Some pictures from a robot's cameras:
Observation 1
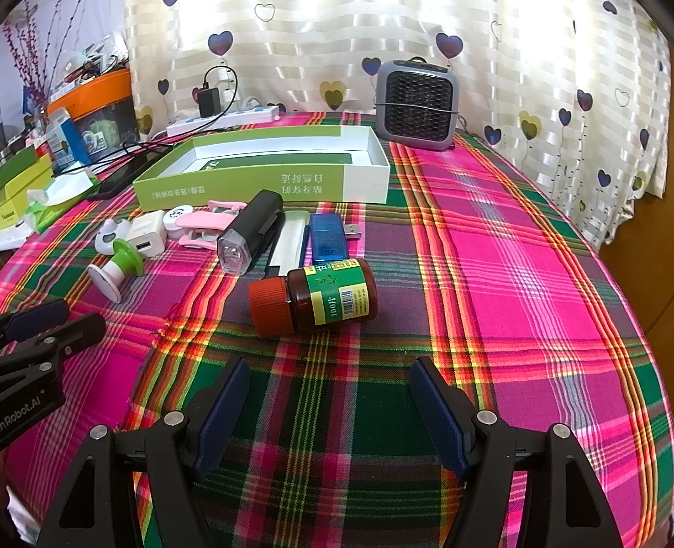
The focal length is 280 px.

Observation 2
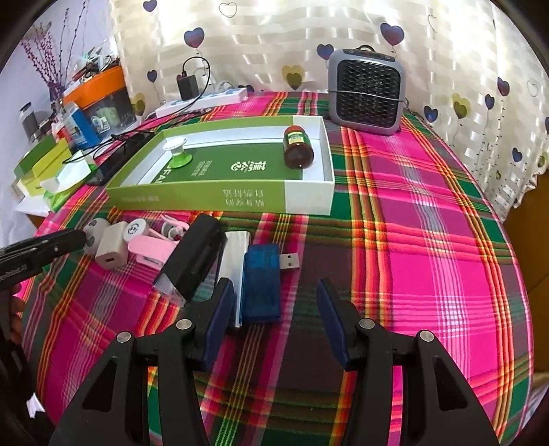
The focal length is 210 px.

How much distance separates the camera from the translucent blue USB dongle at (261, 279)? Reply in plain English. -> Its depth is about 0.125 metres.
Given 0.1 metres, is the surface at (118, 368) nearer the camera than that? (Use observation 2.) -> Yes.
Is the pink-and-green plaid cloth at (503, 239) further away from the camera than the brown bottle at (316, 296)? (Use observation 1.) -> Yes.
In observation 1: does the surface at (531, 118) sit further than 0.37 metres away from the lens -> Yes.
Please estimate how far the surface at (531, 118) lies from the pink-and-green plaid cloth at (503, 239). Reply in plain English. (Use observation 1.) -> Straight line: 0.571 metres.
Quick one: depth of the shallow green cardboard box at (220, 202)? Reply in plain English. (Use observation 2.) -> Depth: 0.176 metres.
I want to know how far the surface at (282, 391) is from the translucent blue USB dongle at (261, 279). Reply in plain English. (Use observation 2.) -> Around 0.070 metres.
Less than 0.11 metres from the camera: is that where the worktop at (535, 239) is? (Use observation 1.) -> No.
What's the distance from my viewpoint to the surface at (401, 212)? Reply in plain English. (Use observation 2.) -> The camera is 0.169 metres from the surface at (401, 212).
